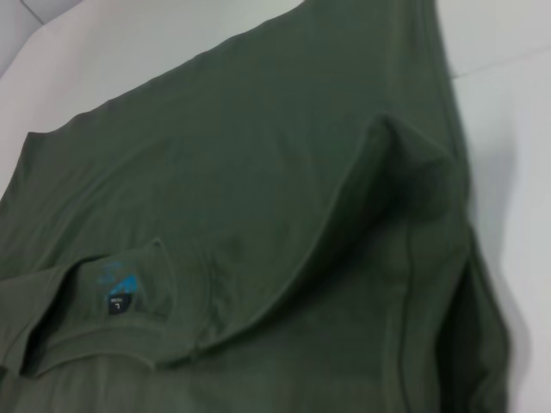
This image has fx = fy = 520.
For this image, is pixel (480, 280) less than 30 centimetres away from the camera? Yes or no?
yes
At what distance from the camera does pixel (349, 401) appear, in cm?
23.2 centimetres
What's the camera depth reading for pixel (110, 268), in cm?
40.9 centimetres
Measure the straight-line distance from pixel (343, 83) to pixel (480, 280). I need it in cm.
21.5 centimetres
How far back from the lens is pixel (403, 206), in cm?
27.4 centimetres
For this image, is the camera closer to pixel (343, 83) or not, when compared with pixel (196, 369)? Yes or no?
no
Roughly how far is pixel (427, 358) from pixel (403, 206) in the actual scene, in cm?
8.4 centimetres
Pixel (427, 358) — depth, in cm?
22.0 centimetres
